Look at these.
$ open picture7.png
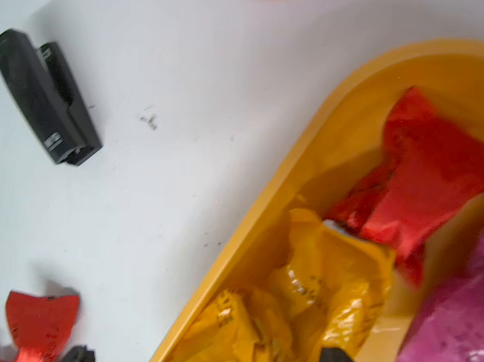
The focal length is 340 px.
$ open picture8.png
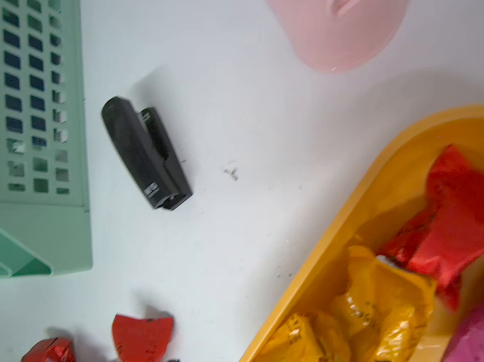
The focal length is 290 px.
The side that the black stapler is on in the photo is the left.
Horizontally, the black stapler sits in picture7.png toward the left.
